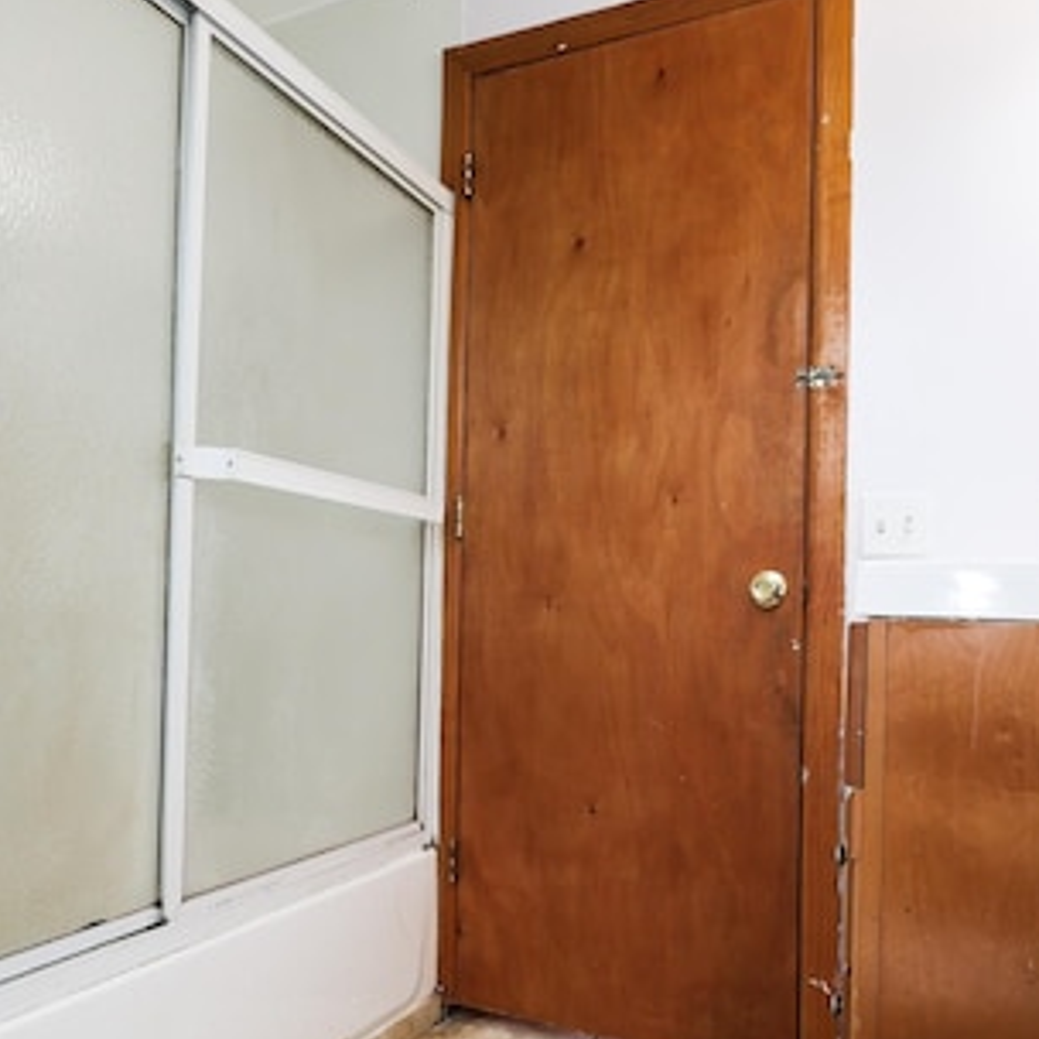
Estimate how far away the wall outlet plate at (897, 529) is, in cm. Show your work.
Edge pixels: (859, 525), (927, 525)
True size ≈ 11.0 cm
Size in pixels = 927 − 859 = 68 px
Focal length ≈ 930 px
Distance = focal length × true size / size in pixels = 930 × 11.0 / 68 = 150.4 cm
